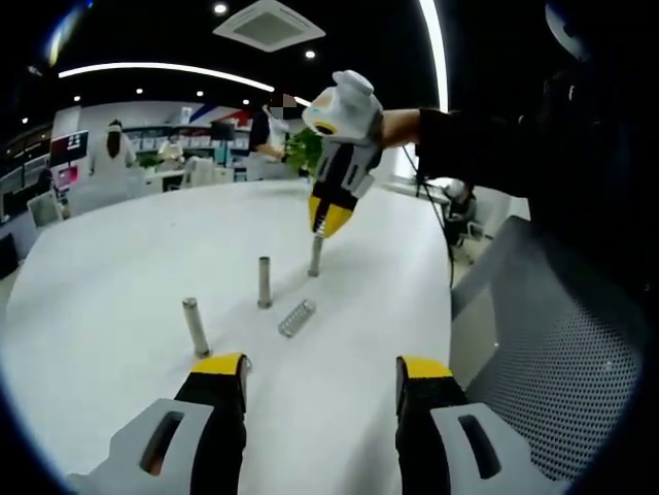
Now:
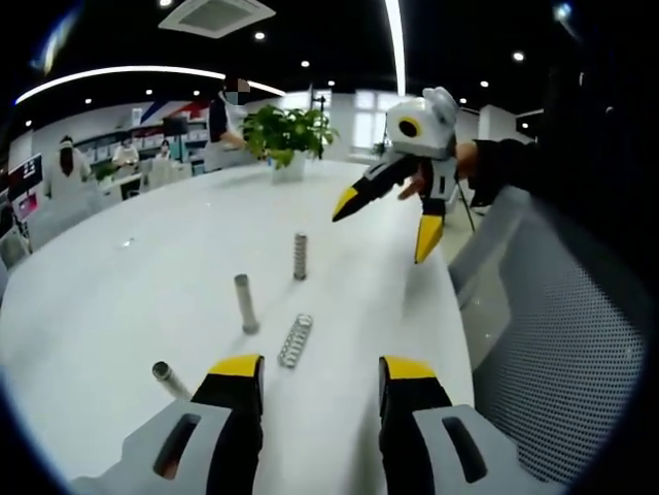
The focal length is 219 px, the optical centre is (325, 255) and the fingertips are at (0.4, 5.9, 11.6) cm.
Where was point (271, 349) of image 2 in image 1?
[276, 320]
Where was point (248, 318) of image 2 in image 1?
[264, 295]
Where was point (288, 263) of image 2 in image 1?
[305, 262]
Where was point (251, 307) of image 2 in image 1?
[268, 286]
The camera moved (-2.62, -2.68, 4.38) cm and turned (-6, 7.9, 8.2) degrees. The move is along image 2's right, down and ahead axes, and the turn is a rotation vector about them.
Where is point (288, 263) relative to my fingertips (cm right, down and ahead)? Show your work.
Same point in image 1: (305, 262)
Lens distortion: small
Corrected for the turn = (305, 262) rotated by (6, -7.9, -8.2) degrees = (274, 244)
Shift in y = 244 − 263 = -19 px
Pixels from centre = 244 − 255 = -11 px
Depth = (focal length × move down − pixels from centre × move ahead) / shift = (219 × (-2.68) − (-11) × 4.38) / (-19) = (-586.92 − (-48.18)) / (-19) = -538.74 / (-19) = 28.4 cm
Right of the camera = (x − centre x) × depth / focal length = (288 − 325) × 28.4 / 219 = -4.8 cm
Down from the camera = (y − centre y) × depth / focal length = (263 − 255) × 28.4 / 219 = 1.0 cm
From the fingertips = (right, down, depth) − fingertips = (-4.8, 1.0, 28.4) − (0.4, 5.9, 11.6) = (-5.2, -4.9, 16.8) cm
Between the fingers? no
